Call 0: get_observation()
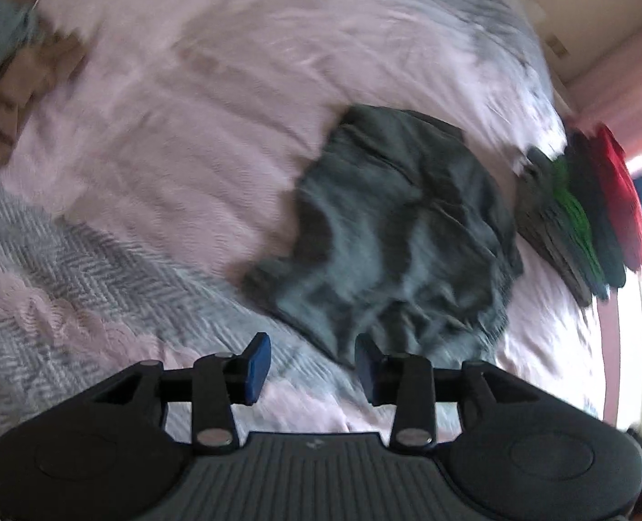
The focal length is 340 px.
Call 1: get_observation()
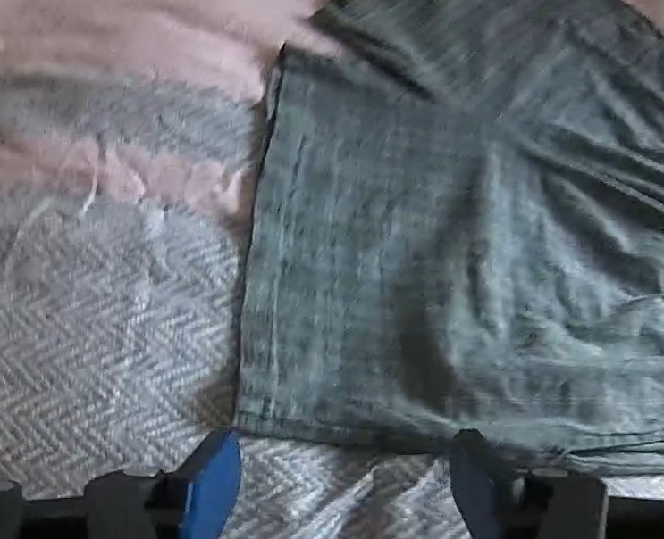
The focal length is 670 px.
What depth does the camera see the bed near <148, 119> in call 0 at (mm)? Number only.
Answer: 272
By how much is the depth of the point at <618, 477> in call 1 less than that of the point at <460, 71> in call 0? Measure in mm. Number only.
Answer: 315
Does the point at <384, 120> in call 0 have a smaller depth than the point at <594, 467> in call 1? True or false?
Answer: false
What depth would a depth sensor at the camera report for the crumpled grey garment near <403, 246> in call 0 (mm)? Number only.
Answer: 358
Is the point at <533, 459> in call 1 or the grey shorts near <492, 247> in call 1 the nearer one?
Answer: point at <533, 459> in call 1
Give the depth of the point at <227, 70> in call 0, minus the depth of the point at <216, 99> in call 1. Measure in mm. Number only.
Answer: -92
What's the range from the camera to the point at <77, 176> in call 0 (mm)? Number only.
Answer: 226
